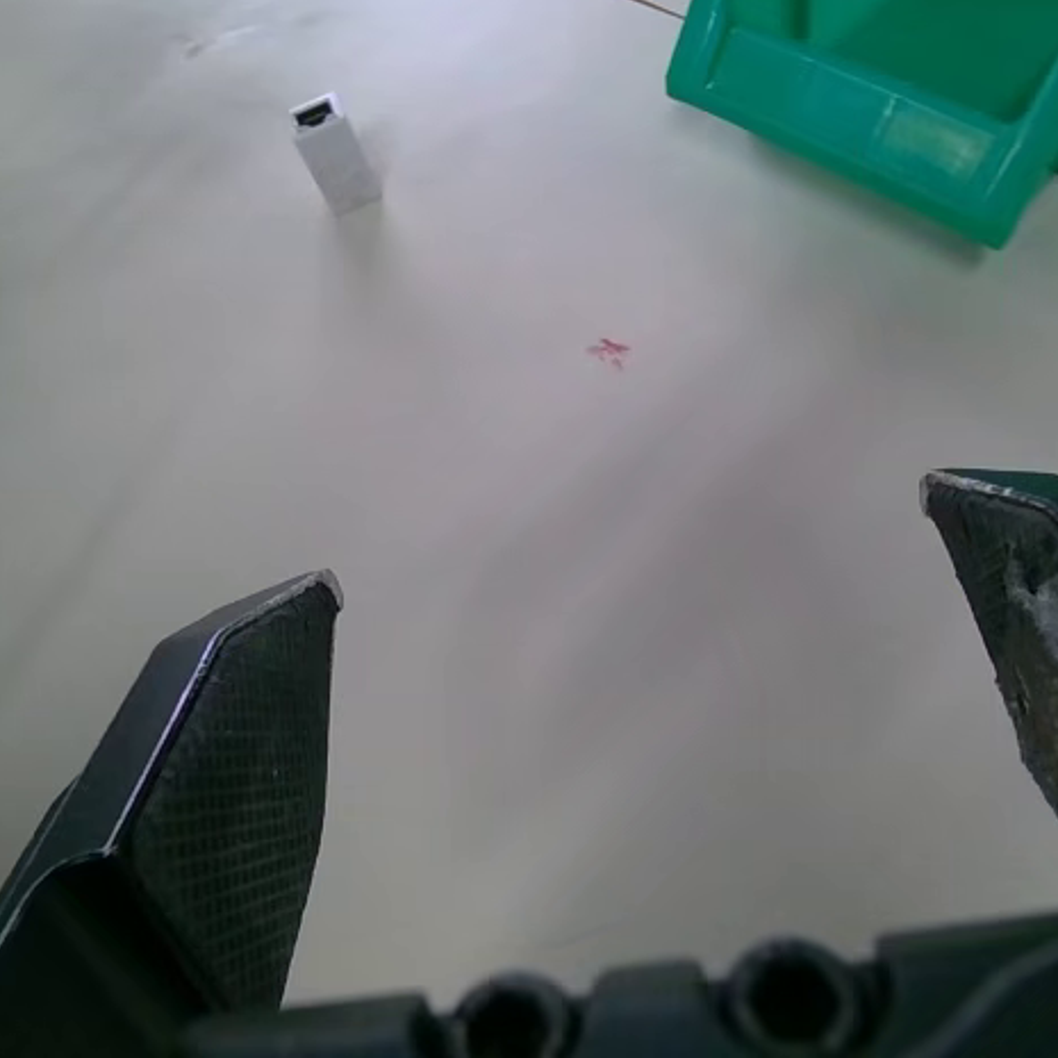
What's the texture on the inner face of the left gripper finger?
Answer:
It has a fine grid-like pattern of small squares.
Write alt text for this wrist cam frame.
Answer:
An open gripper over a pale work surface, with a small white connector block and a green plastic bin beyond it.
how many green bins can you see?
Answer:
Just one
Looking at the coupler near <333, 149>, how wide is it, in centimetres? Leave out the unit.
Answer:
2.0
